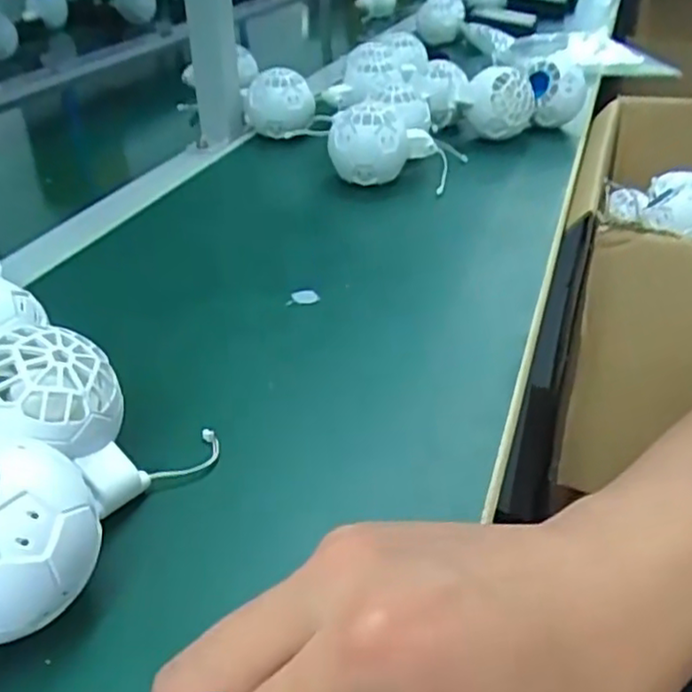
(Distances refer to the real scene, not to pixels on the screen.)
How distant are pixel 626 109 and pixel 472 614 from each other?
0.773m

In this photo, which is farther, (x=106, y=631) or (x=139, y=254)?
(x=139, y=254)

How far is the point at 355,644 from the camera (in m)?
0.146

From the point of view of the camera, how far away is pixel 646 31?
2.532 m

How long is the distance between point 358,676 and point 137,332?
1.413 ft

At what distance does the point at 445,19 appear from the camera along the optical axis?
3.389 feet

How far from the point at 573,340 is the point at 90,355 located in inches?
16.61

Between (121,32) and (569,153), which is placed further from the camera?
(121,32)

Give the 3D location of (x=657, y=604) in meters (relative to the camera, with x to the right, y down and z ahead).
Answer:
(0.084, 0.069, 0.185)

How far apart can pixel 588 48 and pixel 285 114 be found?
1.948 feet

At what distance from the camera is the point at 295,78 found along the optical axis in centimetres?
62.0

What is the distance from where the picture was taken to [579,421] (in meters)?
0.527

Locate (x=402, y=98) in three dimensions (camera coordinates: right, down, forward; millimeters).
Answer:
(48, -213, 593)

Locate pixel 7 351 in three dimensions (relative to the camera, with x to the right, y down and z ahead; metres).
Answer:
(-0.127, 0.002, 0.258)

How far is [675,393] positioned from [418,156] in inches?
10.62

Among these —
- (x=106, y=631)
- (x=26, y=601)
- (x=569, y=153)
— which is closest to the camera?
(x=26, y=601)

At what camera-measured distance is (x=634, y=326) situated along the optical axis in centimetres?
48.9

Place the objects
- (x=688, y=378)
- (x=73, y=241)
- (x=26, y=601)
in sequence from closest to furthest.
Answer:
(x=26, y=601), (x=688, y=378), (x=73, y=241)

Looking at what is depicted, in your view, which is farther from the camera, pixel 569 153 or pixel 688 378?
pixel 569 153

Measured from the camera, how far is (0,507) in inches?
7.98

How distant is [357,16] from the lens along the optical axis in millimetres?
1314

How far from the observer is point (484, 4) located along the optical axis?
1.231 metres

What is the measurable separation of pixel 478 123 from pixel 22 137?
2195 mm
